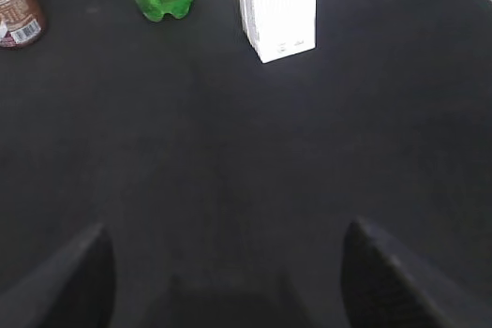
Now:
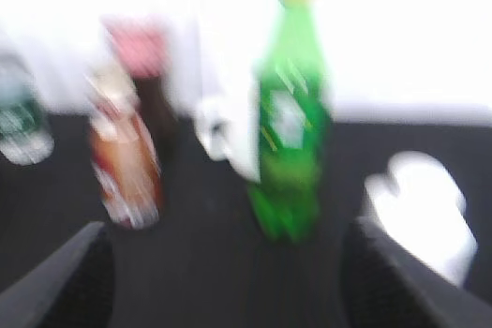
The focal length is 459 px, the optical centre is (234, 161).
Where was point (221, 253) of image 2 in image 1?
[113, 45]
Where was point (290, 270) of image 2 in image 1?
[179, 41]
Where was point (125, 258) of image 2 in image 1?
[21, 73]
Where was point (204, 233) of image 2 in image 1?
[93, 34]
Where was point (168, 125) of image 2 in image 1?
out of view
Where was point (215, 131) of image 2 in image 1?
out of view
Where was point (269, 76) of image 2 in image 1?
out of view
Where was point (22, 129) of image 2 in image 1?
out of view
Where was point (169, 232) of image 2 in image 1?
[58, 42]
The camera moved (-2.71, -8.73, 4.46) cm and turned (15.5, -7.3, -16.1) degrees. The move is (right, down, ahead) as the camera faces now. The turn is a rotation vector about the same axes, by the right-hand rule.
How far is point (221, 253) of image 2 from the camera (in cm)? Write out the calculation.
Same point in image 1: (113, 45)
Lens distortion: small
Corrected for the turn = (113, 45) rotated by (-15.5, 7.3, 16.1) degrees = (194, 152)
Shift in y = 152 - 253 = -101 px
Pixels from centre = 152 - 161 = -9 px
Depth = (focal length × move down - pixels from centre × move ahead) / shift = (459 × (-8.73) - (-9) × 4.46) / (-101) = (-4007.07 - (-40.14)) / (-101) = -3966.93 / (-101) = 39.3 cm
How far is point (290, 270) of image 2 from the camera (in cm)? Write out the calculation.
Same point in image 1: (179, 41)
Lens distortion: small
Corrected for the turn = (179, 41) rotated by (-15.5, 7.3, 16.1) degrees = (255, 165)
Shift in y = 165 - 270 = -105 px
Pixels from centre = 165 - 161 = 4 px
Depth = (focal length × move down - pixels from centre × move ahead) / shift = (459 × (-8.73) - 4 × 4.46) / (-105) = (-4007.07 - 17.84) / (-105) = -4024.91 / (-105) = 38.3 cm
